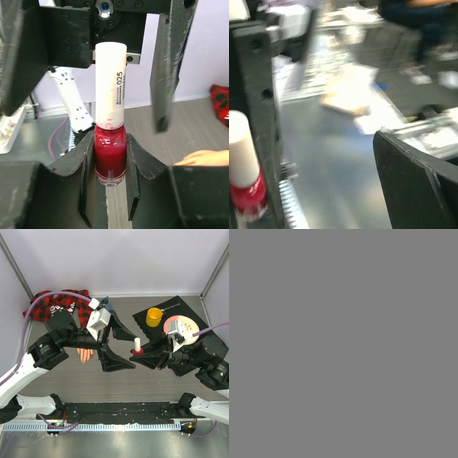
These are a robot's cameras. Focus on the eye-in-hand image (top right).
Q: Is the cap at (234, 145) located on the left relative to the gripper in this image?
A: yes
